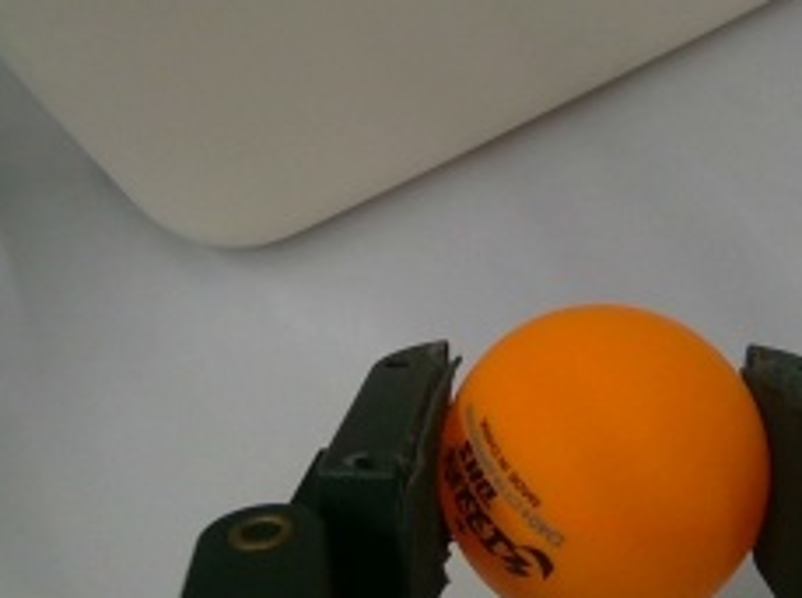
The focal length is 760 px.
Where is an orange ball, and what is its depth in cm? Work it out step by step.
Position in the image: (600, 445)
Endpoints: (487, 352), (720, 584)
Size in the image = √((720 − 487)² + (584 − 352)²) = 329 px
Real size ≈ 3.6 cm
Distance = focal length × real size ÷ size in the image = 760 × 3.6 ÷ 329 = 8.3 cm
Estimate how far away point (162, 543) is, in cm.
18.0
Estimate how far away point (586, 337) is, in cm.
8.4
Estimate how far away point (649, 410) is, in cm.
7.9
